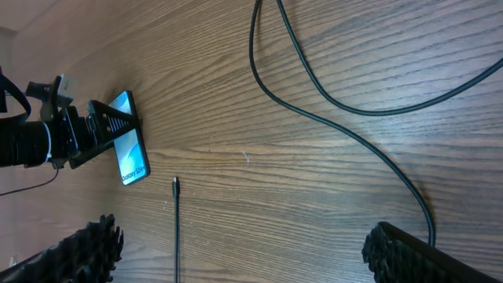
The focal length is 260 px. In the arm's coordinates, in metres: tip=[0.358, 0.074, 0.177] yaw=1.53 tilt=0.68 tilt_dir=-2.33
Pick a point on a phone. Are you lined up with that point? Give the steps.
Phone: pixel (128, 144)
Going straight down, the gripper lands at: (347, 175)
Error right in the picture ≈ -0.357 m
Error up in the picture ≈ 0.025 m
Picture right, in the arm's axes = (cos(yaw), sin(yaw)) = (cos(1.53), sin(1.53)) = (0.041, 0.999)
Picture up, in the arm's axes = (-sin(yaw), cos(yaw)) = (-0.999, 0.041)
Move = error right · picture right + error up · picture up = -0.357 · (0.041, 0.999) + 0.025 · (-0.999, 0.041) = (-0.040, -0.356) m
Goal = tip + move = (0.358, 0.074) + (-0.040, -0.356) = (0.318, -0.282) m
Length of the move = √((-0.040)² + (-0.356)²) = 0.358 m
Lined up (within 0.02 m)? 0.358 ≥ 0.02, so no
